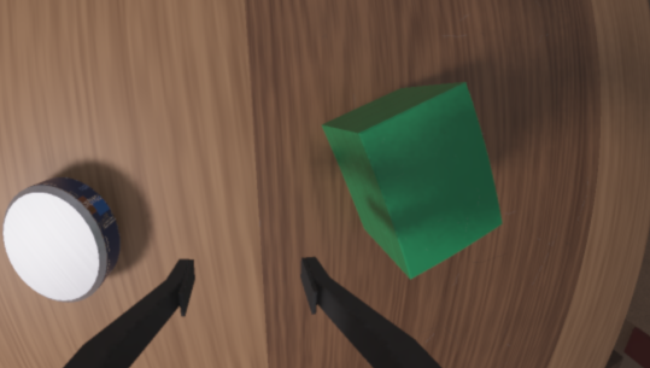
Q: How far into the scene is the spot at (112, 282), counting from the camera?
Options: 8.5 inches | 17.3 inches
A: 8.5 inches
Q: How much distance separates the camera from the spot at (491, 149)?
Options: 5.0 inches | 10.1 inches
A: 10.1 inches
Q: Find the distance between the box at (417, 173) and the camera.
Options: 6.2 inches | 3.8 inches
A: 6.2 inches
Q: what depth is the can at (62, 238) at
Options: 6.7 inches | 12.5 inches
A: 6.7 inches
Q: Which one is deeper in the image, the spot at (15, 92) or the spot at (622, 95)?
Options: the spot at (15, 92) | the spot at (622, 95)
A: the spot at (622, 95)
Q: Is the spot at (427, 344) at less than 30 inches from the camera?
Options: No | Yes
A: Yes
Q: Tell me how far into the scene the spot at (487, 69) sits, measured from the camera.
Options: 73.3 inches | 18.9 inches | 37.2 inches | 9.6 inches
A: 9.6 inches
